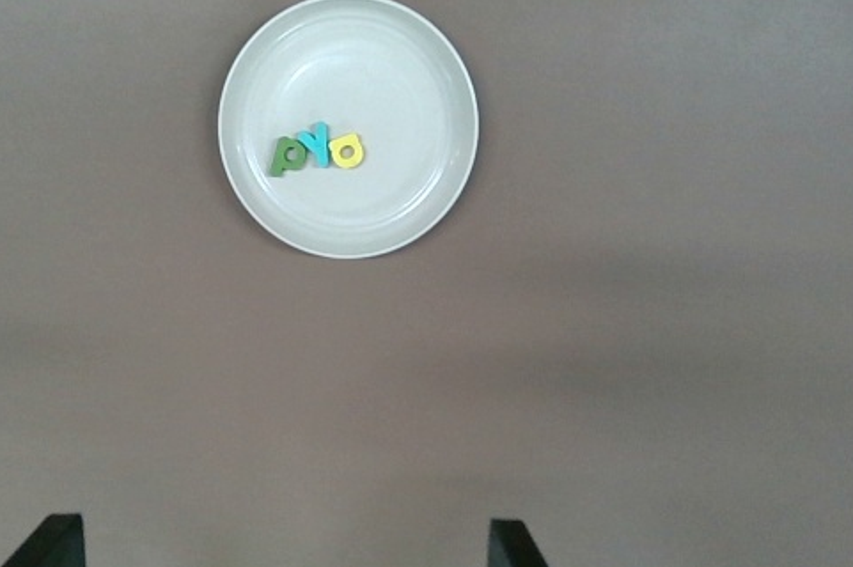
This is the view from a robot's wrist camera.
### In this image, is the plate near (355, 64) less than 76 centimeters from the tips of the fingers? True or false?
true

